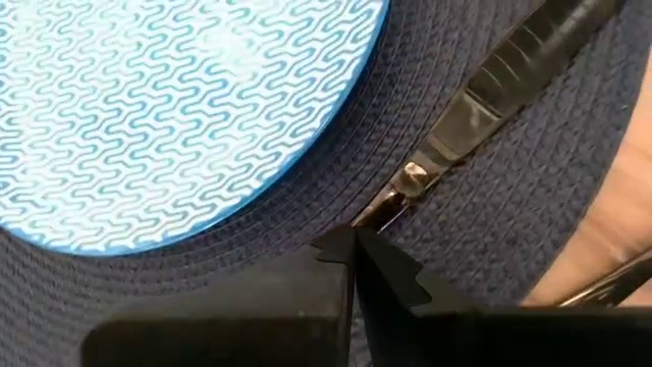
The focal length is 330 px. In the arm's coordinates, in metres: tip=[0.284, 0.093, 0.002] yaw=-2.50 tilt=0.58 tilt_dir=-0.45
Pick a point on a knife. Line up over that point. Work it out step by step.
Knife: at (489, 75)
Where the gripper would land: (359, 240)
Offset right in the picture ~ 0.044 m
Offset up in the picture ~ 0.054 m
Picture right, in the arm's axes = (cos(yaw), sin(yaw)) = (cos(-2.50), sin(-2.50)) = (-0.801, -0.598)
Picture up, in the arm's axes = (-sin(yaw), cos(yaw)) = (0.598, -0.801)
Move = offset right * picture right + offset up * picture up = 0.044 * (-0.801, -0.598) + 0.054 * (0.598, -0.801) = (-0.003, -0.070) m
New position = tip + move = (0.284, 0.093) + (-0.003, -0.070) = (0.281, 0.023) m
Distance to move = sqrt((-0.003)**2 + (-0.070)**2) = 0.070 m
Lined up already (within 0.02 m)? 0.070 >= 0.02, so no
